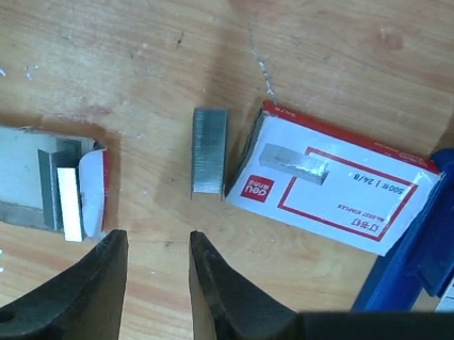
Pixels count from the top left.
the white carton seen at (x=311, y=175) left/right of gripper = right
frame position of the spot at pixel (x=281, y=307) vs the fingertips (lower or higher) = lower
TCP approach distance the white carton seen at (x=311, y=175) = 2.0 cm
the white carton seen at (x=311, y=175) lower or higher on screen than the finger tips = higher
